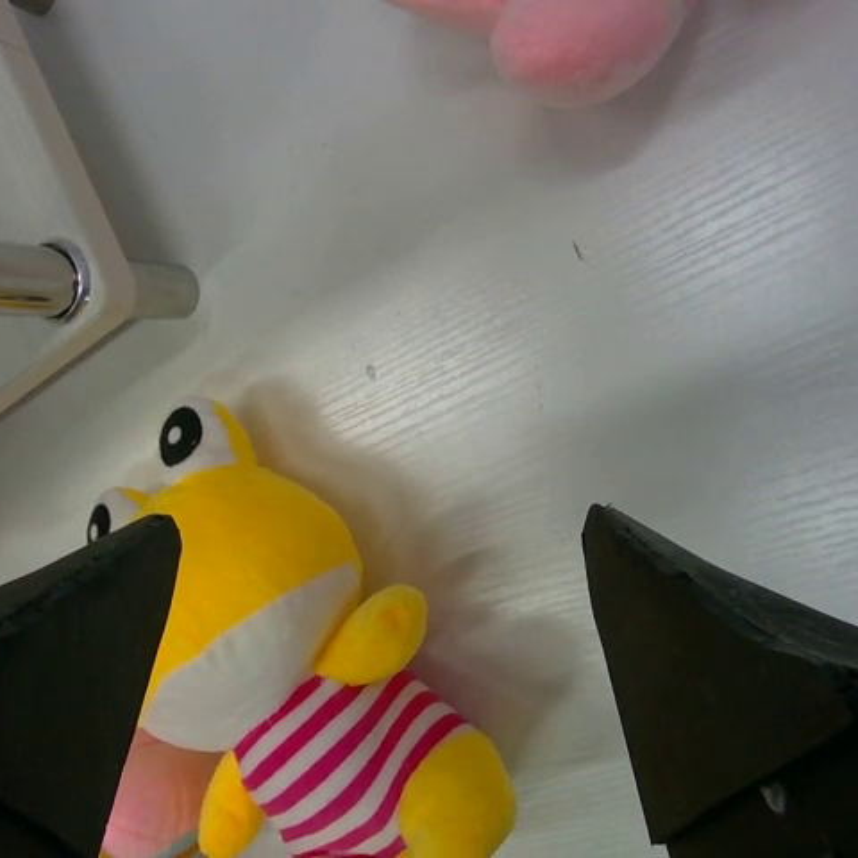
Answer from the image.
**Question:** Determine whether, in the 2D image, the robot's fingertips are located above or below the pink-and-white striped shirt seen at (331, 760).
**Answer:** above

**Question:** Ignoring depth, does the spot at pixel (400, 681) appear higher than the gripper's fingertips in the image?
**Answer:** no

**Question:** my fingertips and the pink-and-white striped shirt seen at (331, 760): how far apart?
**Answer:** 12.7 cm

